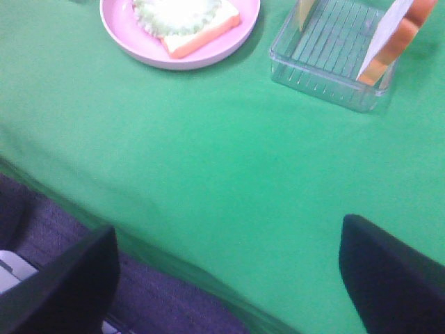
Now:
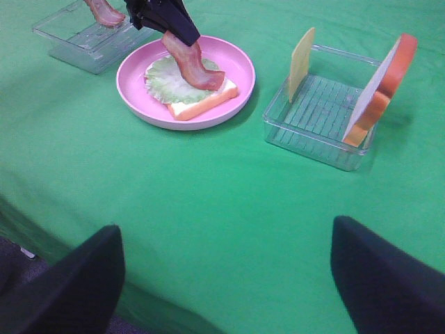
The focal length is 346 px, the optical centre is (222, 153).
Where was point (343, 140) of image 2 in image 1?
[358, 78]
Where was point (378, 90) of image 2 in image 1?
[406, 17]
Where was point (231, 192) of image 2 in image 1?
[235, 140]
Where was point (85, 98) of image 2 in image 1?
[67, 32]
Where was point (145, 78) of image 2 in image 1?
[133, 6]
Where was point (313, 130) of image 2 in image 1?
[324, 66]
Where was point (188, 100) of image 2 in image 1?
[183, 32]
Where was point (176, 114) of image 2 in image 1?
[170, 51]
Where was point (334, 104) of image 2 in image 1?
[351, 30]
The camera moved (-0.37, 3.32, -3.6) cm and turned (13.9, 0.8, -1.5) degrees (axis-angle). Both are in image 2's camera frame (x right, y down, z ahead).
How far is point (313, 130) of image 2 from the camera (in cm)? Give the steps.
In image 1: (324, 66)
Lens distortion: small
With the camera's turn undone = (324, 66) rotated by (-13.9, -0.8, 1.5) degrees = (317, 154)
Shift in y = 154 - 130 = 24 px
Pixels from centre = 154 - 153 = 1 px
Depth = (focal length * move down - pixels from centre * move ahead) / shift = (346 * 3.32 - 1 * (-3.6)) / 24 = (1148.72 - (-3.6)) / 24 = 1152.32 / 24 = 48.0 cm
